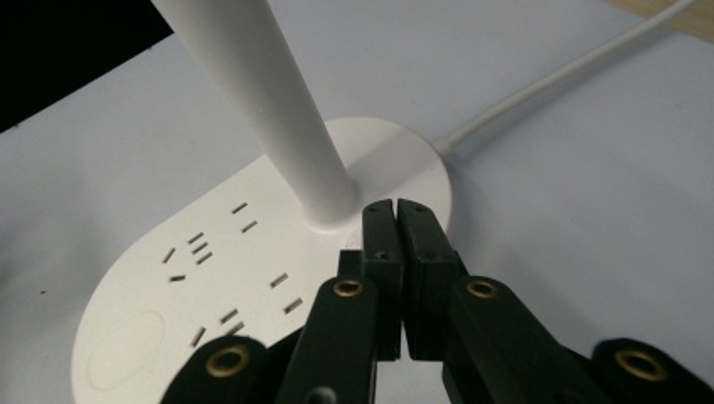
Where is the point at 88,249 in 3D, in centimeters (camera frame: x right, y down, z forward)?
(-16.5, 2.9, 22.3)

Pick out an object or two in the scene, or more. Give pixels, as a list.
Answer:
- white cord (563, 73)

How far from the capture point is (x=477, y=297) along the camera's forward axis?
0.225 feet

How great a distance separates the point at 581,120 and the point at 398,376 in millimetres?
156

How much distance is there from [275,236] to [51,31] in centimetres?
35.7

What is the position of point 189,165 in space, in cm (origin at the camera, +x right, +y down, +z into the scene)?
(-10.9, -2.5, 24.0)

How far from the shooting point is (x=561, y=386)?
4.9cm

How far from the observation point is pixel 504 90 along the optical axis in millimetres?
209

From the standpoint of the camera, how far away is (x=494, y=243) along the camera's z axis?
16.6 cm

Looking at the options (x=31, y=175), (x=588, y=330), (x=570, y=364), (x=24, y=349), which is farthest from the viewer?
(x=31, y=175)

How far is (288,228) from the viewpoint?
16.0 centimetres

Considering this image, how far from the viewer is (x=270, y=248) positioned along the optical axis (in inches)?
6.20

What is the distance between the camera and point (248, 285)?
0.151m

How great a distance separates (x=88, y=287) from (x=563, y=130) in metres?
0.276

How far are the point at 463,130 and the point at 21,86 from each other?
409mm

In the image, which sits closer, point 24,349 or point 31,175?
point 24,349

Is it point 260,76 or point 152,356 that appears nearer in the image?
point 260,76

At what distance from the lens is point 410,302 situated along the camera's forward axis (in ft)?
0.269
